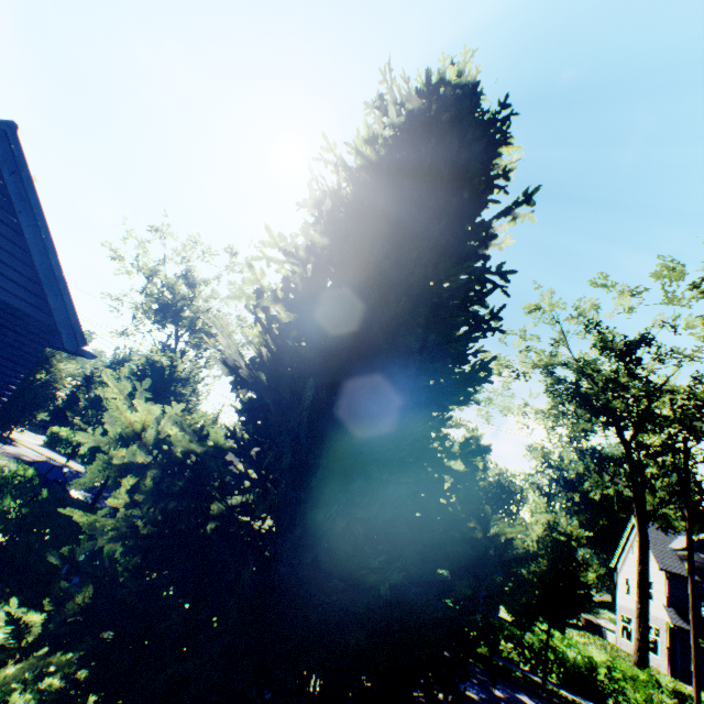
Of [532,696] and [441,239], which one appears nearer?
[441,239]

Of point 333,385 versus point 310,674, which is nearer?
point 310,674

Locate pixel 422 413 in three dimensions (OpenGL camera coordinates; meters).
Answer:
(1.20, -1.03, -5.96)

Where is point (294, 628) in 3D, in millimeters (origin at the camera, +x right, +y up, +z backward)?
(-557, -2668, -3395)

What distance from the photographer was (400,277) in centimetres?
575

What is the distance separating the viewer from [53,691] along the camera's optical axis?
10.0 ft

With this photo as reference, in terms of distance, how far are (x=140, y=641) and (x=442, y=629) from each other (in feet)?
10.0

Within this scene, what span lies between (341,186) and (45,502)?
405 inches

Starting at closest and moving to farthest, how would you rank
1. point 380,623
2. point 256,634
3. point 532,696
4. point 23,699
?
point 380,623 → point 256,634 → point 23,699 → point 532,696

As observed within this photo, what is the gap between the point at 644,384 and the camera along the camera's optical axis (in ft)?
61.9

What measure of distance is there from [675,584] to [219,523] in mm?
38932

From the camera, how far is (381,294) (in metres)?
5.48

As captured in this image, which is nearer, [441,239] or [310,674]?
[310,674]

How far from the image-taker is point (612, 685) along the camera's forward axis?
15672 mm

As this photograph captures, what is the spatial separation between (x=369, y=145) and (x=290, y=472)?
5719 mm

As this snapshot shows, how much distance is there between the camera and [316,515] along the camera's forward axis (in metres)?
3.84

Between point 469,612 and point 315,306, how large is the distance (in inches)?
168

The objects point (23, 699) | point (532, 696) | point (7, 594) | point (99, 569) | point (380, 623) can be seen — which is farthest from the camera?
point (532, 696)

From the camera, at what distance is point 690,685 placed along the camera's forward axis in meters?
22.6

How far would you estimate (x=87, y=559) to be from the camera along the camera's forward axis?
775 centimetres

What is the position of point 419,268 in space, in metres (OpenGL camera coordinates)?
(1.05, 1.29, -5.47)

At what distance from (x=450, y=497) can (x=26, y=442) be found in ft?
123

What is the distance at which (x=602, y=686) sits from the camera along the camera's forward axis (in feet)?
51.6
